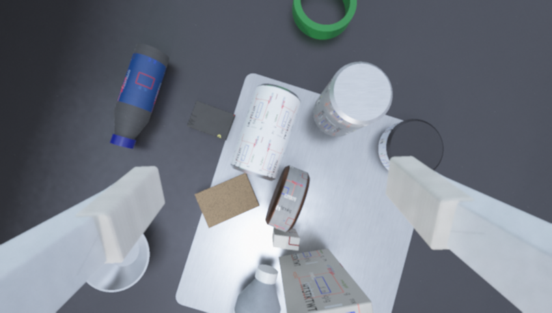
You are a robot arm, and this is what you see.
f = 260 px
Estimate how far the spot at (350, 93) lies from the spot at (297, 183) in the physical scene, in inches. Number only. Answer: 4.8
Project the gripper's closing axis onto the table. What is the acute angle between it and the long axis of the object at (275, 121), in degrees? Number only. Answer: 70
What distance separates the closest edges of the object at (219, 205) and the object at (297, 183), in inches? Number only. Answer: 0.5
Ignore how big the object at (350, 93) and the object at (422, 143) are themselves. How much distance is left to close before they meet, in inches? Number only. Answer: 1.6
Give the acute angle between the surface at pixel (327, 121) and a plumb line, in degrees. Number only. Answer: 0
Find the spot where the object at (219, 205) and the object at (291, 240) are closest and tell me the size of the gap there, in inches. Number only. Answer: 1.5
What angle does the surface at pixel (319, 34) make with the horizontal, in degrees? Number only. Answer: 89
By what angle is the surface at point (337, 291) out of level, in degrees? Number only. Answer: 90
